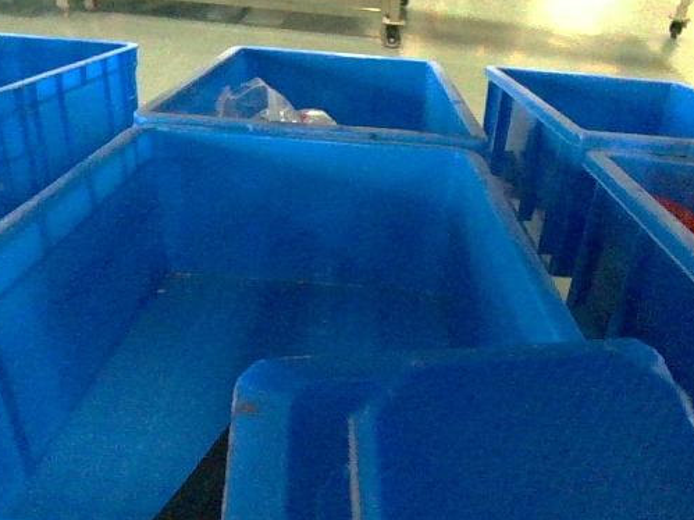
In camera coordinates, the spot at <557, 235> has a depth of 604 millimeters.
The spot at <78, 170> and the spot at <25, 327> are 127 millimeters apart.
Of the pair the spot at <552, 170> and the spot at <78, 170>, the one farther out is the spot at <552, 170>.
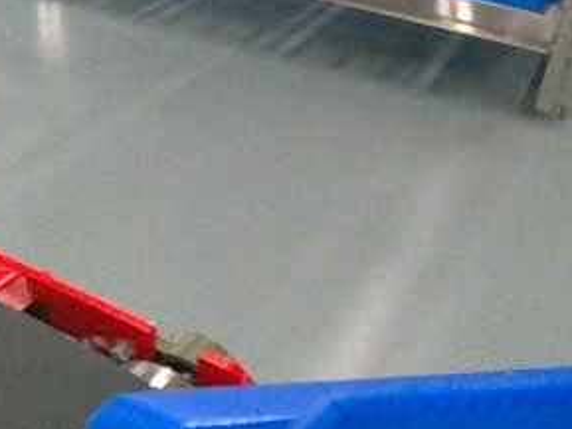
In camera coordinates, the spot at <396, 400> has a depth of 68 millimeters.
The spot at <396, 400> and the spot at <32, 382> are 400 millimeters apart.
Of the pair the spot at <78, 291> and the spot at <135, 404>, the one farther out is the spot at <78, 291>.
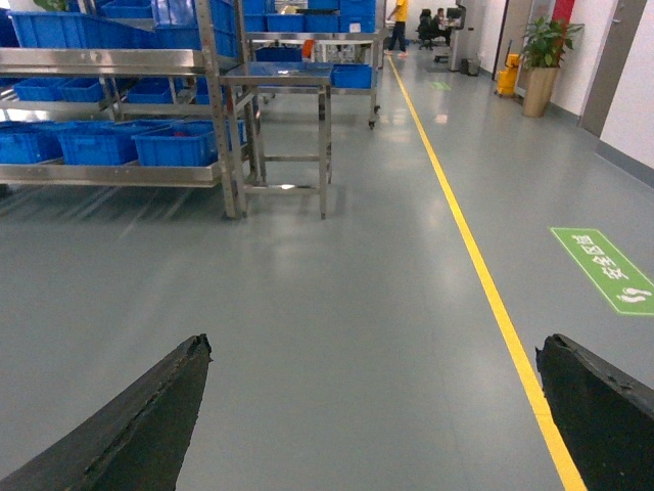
In camera coordinates, the spot at <497, 306> has a depth of 1698 millimeters.
The spot at <107, 42> and the spot at <497, 306> are 2214 millimeters apart.
Of the pair the spot at <446, 450> and the spot at <161, 58>, the one farther out is the spot at <161, 58>.
